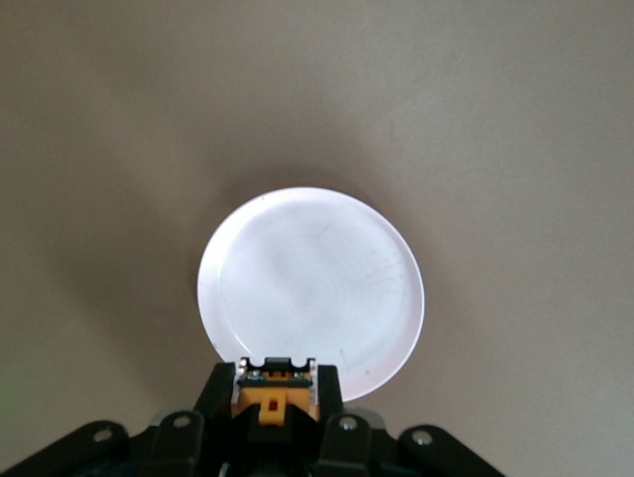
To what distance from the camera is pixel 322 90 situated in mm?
328

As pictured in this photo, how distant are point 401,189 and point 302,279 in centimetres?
10.9

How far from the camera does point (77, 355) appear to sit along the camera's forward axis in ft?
1.354

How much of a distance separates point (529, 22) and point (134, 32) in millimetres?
297

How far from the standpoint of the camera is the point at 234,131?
13.55 inches

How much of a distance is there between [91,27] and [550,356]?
1.503ft

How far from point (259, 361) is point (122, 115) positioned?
0.792 ft

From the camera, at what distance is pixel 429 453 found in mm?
104

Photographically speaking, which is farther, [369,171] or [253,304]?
[253,304]

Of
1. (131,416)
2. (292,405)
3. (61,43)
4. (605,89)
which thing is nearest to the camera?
(292,405)

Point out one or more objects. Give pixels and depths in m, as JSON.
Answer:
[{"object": "orange switch", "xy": [273, 391], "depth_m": 0.135}, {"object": "pink plate", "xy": [311, 288], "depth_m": 0.363}]

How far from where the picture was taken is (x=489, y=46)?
30.6 cm

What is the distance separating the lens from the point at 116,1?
13.11 inches

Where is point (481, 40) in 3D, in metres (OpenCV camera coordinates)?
(0.117, -0.141, 0.306)

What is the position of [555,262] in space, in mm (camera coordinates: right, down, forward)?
(184, 19, 334)

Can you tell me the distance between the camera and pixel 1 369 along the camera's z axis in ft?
1.407

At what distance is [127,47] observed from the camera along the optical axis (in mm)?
340

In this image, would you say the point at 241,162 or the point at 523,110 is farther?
the point at 241,162
